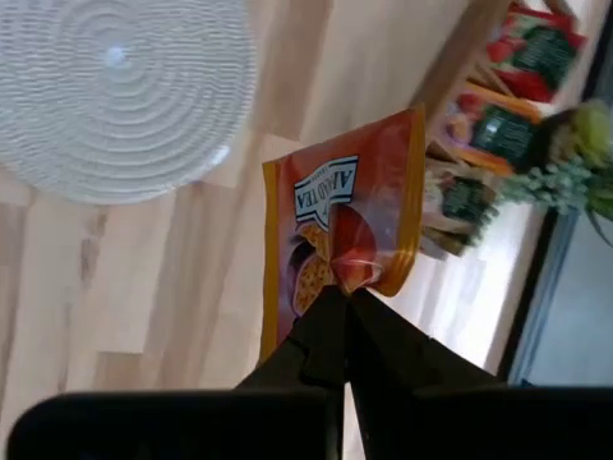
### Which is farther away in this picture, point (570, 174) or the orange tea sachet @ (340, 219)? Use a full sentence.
As for point (570, 174) and the orange tea sachet @ (340, 219), the farther away is point (570, 174).

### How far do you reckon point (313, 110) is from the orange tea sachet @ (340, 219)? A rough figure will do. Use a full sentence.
The vector from point (313, 110) to the orange tea sachet @ (340, 219) has a length of 256 millimetres.

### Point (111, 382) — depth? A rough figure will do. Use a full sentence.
Point (111, 382) lies at roughly 325 millimetres from the camera.

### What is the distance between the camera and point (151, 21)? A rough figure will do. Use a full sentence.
The distance between the lens and point (151, 21) is 278 millimetres.

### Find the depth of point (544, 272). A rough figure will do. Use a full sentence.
From the lens, point (544, 272) is about 480 millimetres away.

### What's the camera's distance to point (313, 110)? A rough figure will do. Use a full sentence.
Point (313, 110) has a depth from the camera of 343 millimetres.

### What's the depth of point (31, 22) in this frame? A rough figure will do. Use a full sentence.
The depth of point (31, 22) is 252 millimetres.

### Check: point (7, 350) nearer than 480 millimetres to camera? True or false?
true

